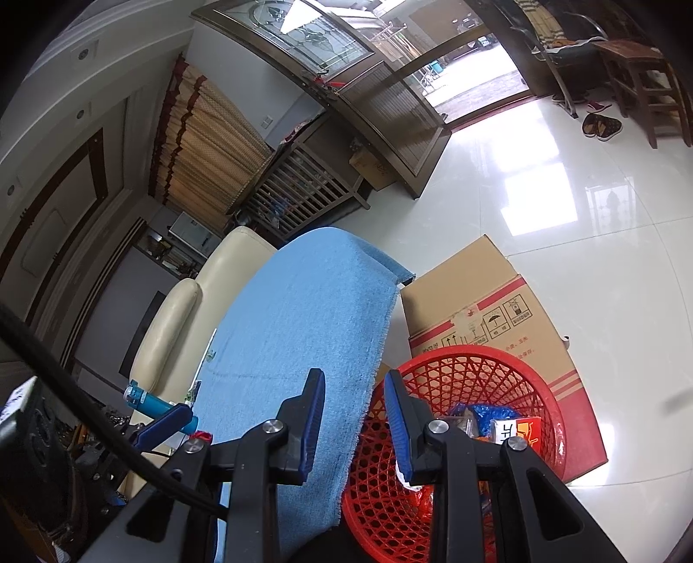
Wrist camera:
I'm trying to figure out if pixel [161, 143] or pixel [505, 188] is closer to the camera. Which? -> pixel [505, 188]
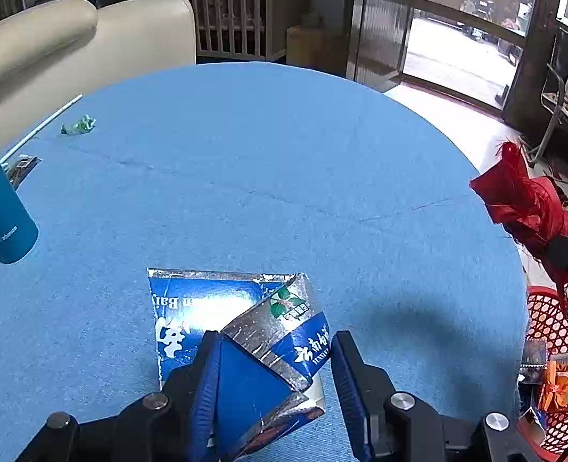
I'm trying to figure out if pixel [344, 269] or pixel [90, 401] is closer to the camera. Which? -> pixel [90, 401]
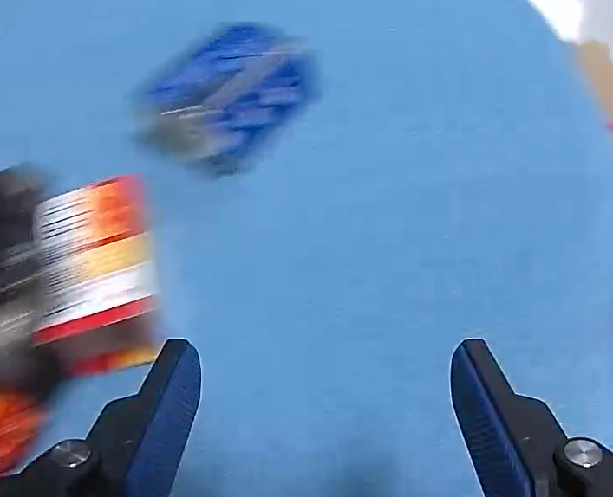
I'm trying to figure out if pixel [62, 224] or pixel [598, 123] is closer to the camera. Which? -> pixel [62, 224]
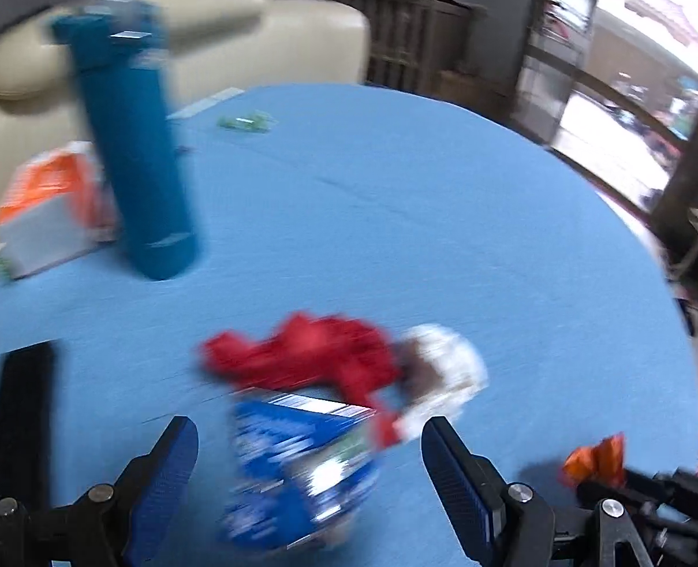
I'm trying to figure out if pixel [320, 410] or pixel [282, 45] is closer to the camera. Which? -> pixel [320, 410]
